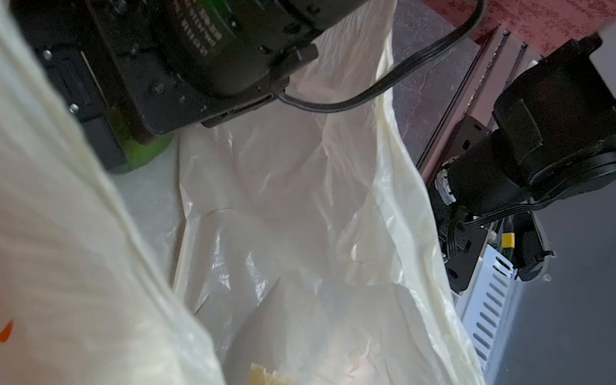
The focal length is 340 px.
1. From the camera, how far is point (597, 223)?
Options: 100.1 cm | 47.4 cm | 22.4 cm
47.4 cm
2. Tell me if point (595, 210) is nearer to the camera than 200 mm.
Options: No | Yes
No
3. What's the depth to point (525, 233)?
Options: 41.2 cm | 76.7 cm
41.2 cm
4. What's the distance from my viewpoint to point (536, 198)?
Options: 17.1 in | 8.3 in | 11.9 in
11.9 in
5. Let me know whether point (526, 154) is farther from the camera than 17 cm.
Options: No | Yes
Yes
